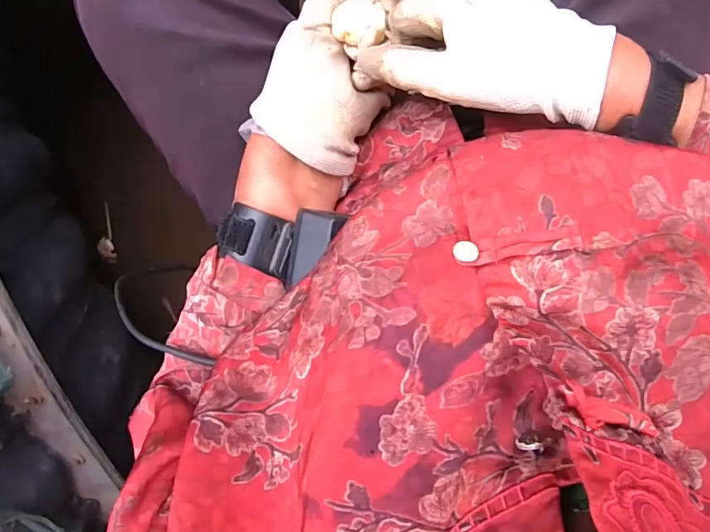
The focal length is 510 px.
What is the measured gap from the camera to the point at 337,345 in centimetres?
20.7

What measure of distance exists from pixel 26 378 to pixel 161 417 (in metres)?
0.26

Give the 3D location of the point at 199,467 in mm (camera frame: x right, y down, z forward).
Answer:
(-66, 87, 197)

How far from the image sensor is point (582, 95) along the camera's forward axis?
225mm

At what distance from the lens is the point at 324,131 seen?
0.29 meters

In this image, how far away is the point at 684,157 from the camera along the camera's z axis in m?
0.20

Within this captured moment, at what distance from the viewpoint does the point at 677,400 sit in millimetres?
146

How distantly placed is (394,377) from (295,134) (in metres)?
0.16

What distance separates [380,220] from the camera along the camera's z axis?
231 mm

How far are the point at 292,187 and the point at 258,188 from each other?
0.068 ft

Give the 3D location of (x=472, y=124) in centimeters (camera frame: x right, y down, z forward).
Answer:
(7.2, -8.7, 29.9)

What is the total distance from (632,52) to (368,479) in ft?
0.77

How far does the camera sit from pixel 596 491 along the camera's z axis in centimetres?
10.9

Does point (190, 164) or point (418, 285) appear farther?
point (190, 164)

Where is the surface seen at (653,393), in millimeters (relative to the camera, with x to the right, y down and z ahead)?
(103, 48, 153)

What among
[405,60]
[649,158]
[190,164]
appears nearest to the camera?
[649,158]

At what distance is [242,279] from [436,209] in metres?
0.13

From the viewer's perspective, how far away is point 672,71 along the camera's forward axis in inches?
7.97

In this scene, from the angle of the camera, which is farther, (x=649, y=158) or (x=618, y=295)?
(x=649, y=158)

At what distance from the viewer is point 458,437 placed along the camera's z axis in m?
0.18

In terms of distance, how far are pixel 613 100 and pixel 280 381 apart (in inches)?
8.26

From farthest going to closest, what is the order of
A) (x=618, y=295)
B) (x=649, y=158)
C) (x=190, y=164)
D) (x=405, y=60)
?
(x=190, y=164)
(x=405, y=60)
(x=649, y=158)
(x=618, y=295)
